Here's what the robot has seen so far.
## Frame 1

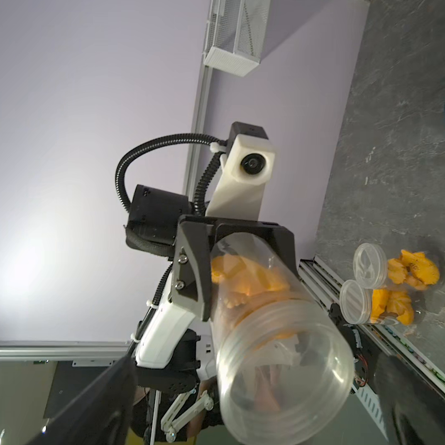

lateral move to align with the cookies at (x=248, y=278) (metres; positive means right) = -0.006
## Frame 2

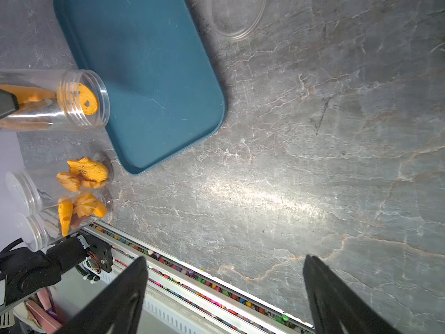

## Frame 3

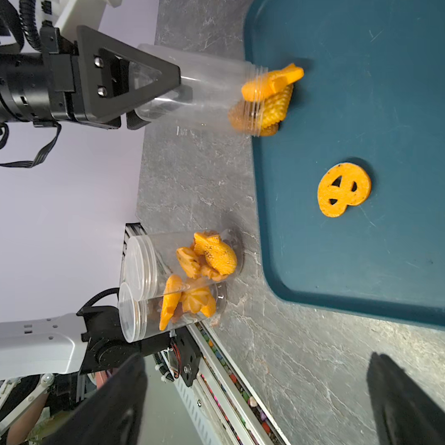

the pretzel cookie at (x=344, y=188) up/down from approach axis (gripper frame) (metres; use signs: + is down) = -0.003
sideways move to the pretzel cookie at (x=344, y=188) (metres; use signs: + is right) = 0.070
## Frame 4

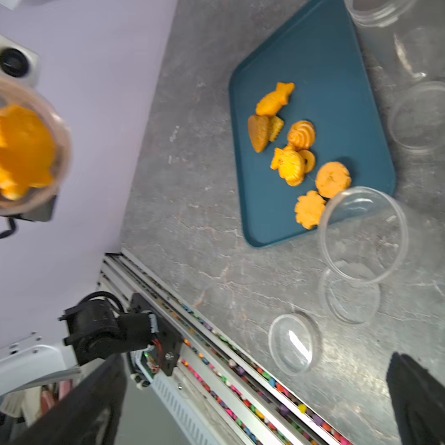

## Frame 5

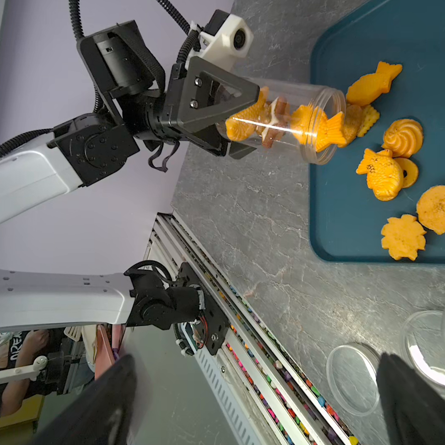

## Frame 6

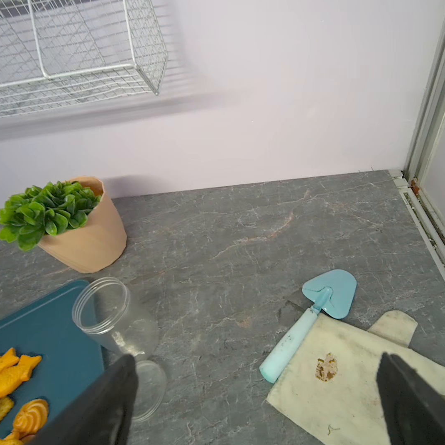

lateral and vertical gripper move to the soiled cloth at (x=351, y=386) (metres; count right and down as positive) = (0.117, 0.246)
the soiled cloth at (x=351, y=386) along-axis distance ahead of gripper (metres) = 0.160
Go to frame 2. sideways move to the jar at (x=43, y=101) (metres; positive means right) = -0.192
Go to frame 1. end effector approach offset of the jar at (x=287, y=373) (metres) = 0.020
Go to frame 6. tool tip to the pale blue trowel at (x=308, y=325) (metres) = 0.317
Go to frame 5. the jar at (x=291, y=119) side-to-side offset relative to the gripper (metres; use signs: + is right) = 0.029
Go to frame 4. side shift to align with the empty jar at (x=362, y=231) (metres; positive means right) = 0.116
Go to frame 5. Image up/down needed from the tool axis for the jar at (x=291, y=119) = up
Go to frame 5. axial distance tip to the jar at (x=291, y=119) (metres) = 0.190
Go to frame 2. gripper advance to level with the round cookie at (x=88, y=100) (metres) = 0.149
